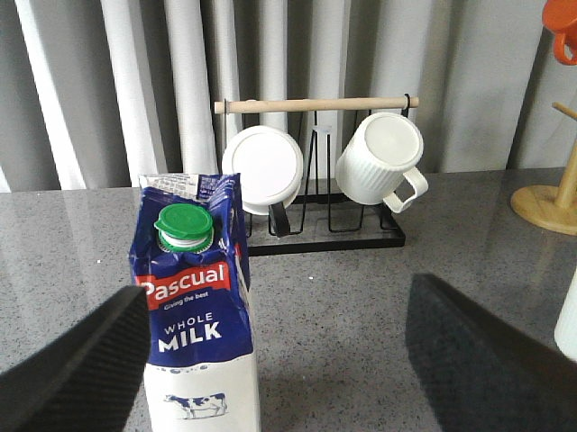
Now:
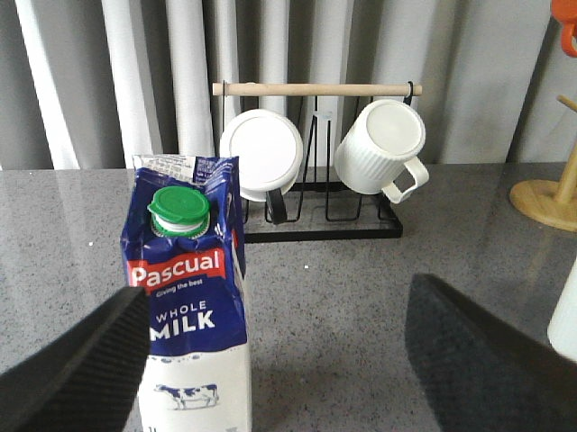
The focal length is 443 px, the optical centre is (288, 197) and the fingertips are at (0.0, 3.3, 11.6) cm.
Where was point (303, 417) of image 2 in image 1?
[311, 424]
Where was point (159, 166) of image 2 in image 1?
[164, 184]
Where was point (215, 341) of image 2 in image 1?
[221, 351]
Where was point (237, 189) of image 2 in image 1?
[240, 204]
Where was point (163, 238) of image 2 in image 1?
[170, 253]
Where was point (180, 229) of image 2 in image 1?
[186, 245]
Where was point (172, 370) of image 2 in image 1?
[181, 380]
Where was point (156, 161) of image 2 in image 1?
[161, 180]
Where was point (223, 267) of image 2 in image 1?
[227, 280]
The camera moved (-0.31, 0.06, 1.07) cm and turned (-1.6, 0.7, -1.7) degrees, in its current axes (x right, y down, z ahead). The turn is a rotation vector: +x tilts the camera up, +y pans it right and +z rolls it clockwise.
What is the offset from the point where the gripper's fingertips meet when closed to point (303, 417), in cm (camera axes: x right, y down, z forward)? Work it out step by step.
In image 1: (311, 424)
Lens distortion: small
Corrected for the turn = (311, 424) rotated by (1.6, -0.7, 1.7) degrees = (299, 409)
Shift in y = 409 − 417 = -8 px, too small to triangulate
Depth ≈ 34.2 cm
Right of the camera ≈ 1.1 cm
Down from the camera ≈ 16.8 cm
From the fingertips = (right, down, depth) − fingertips = (1.1, 16.8, 34.2) − (0.0, 3.3, 11.6) = (1.1, 13.5, 22.6) cm
Between the fingers? no
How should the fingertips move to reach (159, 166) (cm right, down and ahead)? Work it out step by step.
In image 1: (164, 184)
Lens distortion: small
Corrected for the turn = (164, 184) rotated by (1.6, -0.7, 1.7) degrees = (159, 168)
Shift in y = 168 − 166 = 2 px, too small to triangulate
Depth ≈ 26.7 cm
Right of the camera = (x − centre x) × depth ÷ focal length = (159 − 288) × 26.7 ÷ 443 = -7.8 cm
Down from the camera = (y − centre y) × depth ÷ focal length = (166 − 197) × 26.7 ÷ 443 = -1.9 cm
From the fingertips = (right, down, depth) − fingertips = (-7.8, -1.9, 26.7) − (0.0, 3.3, 11.6) = (-7.8, -5.2, 15.1) cm
Between the fingers? no
